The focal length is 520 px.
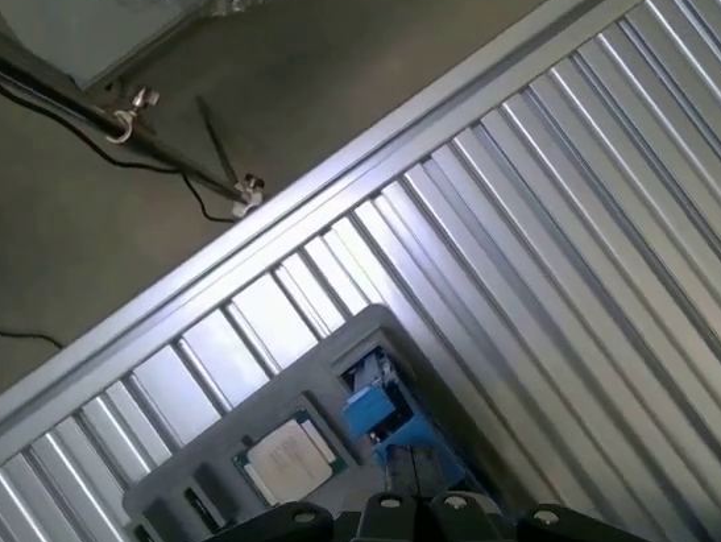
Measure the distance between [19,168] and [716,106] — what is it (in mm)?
1375

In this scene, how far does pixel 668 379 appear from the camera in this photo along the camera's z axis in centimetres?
32.6

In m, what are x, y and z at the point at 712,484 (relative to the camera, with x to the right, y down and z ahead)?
(0.223, 0.135, 0.323)

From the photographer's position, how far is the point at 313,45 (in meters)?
1.207

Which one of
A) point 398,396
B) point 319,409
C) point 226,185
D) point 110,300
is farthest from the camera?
point 110,300

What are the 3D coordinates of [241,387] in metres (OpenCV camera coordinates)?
(-0.076, 0.074, 0.333)

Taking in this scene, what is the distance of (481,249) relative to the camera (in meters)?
0.333

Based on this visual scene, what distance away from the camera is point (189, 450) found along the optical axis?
12.83 inches

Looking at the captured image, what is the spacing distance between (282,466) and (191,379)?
82mm

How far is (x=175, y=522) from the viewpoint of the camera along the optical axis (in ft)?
1.050

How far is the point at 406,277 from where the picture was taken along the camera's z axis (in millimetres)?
334

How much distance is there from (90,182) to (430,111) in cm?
111.3

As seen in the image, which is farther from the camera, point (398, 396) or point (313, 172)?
point (313, 172)

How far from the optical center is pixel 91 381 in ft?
1.104

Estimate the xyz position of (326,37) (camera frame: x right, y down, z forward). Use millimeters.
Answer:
(-81, -549, 1207)

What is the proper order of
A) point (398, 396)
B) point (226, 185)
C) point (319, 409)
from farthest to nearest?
point (226, 185)
point (319, 409)
point (398, 396)

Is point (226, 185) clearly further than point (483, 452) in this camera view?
Yes

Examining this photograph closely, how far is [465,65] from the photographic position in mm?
338

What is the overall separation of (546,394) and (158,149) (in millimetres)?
385

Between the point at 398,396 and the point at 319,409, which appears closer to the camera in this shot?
the point at 398,396

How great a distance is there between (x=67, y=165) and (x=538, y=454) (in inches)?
49.33

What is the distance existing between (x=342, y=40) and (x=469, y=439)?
1098 millimetres

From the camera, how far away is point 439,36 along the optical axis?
3.937 ft
